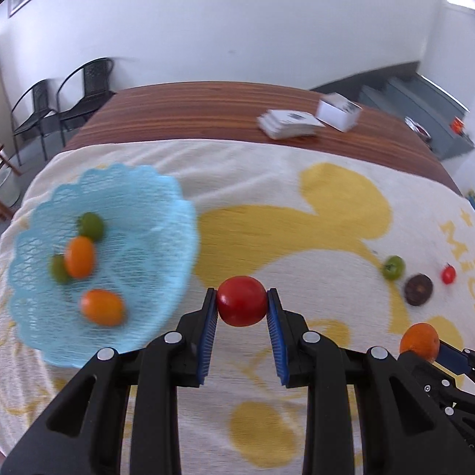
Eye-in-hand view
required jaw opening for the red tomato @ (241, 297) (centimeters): 2.5
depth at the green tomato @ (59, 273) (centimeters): 17.7
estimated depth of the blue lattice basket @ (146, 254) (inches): 8.7
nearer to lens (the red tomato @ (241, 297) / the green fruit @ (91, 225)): red tomato
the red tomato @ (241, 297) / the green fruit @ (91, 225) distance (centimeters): 19.4
